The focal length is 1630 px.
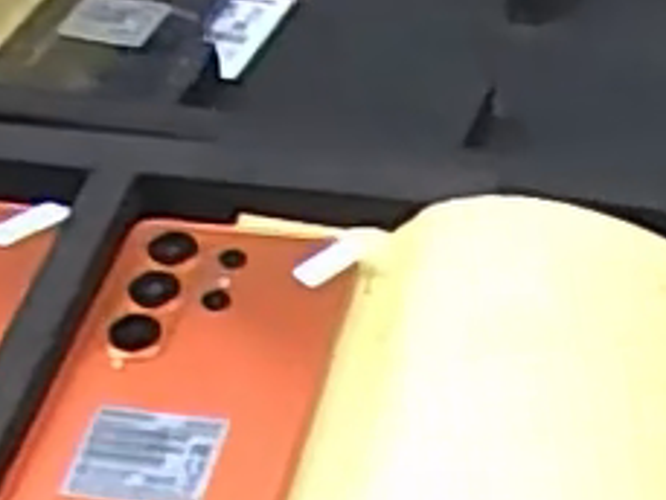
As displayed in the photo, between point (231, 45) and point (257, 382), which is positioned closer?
point (257, 382)

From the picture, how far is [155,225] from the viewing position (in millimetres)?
541

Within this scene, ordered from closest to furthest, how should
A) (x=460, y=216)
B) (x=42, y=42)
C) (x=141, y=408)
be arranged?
1. (x=141, y=408)
2. (x=460, y=216)
3. (x=42, y=42)

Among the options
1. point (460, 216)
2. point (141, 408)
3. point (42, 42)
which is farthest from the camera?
point (42, 42)

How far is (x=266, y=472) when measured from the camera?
1.549ft

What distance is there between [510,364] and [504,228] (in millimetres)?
44

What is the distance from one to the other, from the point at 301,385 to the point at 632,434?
0.335ft

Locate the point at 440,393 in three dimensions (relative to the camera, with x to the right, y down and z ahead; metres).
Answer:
(0.034, 0.045, 0.509)

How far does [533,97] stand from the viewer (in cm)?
68.6

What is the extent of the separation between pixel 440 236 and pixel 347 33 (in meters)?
0.247

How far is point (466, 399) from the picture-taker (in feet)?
1.663

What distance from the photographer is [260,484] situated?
1.546 feet

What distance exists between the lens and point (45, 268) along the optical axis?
532 mm

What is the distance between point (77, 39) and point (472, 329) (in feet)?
0.985

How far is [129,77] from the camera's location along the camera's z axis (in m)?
0.700

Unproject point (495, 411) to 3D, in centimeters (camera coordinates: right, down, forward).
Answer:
(5.1, 5.0, 50.5)

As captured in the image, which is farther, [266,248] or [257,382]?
[266,248]

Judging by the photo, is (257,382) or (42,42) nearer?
(257,382)

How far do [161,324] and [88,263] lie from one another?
1.73 inches

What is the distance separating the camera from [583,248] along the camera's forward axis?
1.671 ft

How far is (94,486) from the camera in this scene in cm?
45.4

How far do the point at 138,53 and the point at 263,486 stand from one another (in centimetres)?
29.8

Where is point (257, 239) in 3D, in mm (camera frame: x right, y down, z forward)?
(-25, -3, 537)
